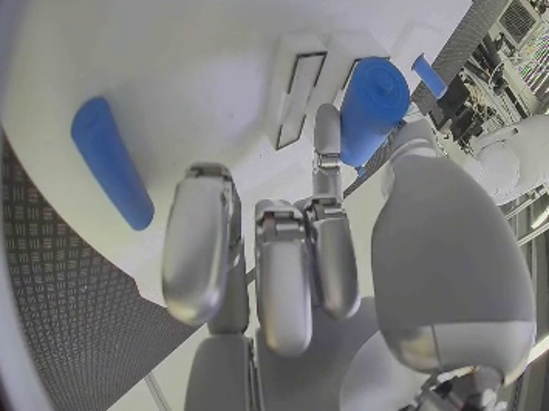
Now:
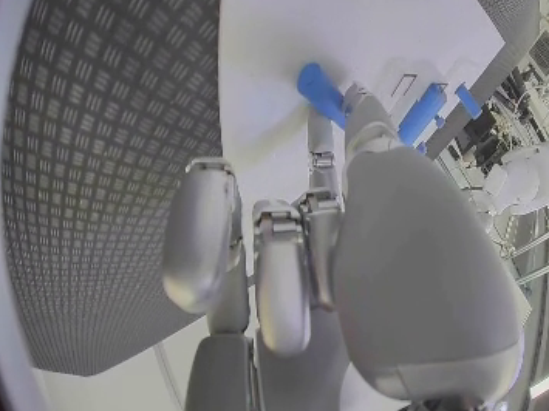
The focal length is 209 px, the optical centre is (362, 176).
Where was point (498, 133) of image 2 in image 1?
[473, 105]
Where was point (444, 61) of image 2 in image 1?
[386, 27]
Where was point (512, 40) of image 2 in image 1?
[481, 2]
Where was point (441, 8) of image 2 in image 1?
out of view
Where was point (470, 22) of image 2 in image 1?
out of view
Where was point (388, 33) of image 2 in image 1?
out of view
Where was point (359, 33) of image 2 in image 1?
[194, 13]
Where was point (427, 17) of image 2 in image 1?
out of view
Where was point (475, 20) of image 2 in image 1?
out of view
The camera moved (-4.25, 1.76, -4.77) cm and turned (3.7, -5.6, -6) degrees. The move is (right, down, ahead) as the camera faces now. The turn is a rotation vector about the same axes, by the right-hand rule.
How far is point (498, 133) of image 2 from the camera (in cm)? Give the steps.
Same point in image 1: (473, 105)
Lens distortion: too large to triangulate
Depth by eye ≈ 160.2 cm
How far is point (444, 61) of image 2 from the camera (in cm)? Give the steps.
Same point in image 1: (386, 27)
Lens distortion: too large to triangulate
Depth by eye ≈ 18.6 cm
